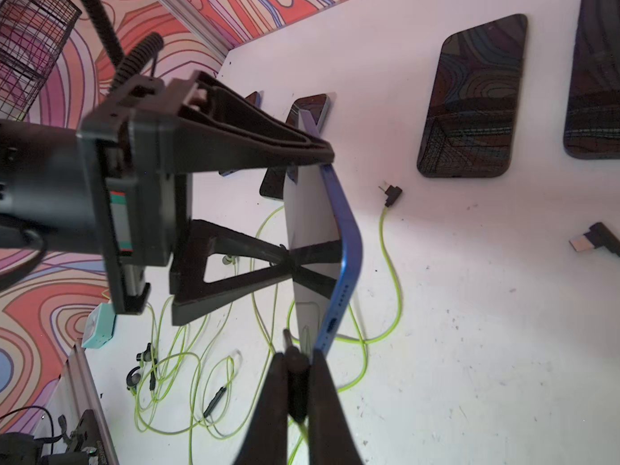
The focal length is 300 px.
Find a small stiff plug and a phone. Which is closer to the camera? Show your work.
Small stiff plug: at (597, 238), depth: about 18.5 cm
Phone: at (466, 141), depth: about 26.1 cm
Compare the depths: 18.5 < 26.1
Closer: small stiff plug
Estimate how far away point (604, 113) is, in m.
0.21
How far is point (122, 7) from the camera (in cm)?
65.0
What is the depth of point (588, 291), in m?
0.18
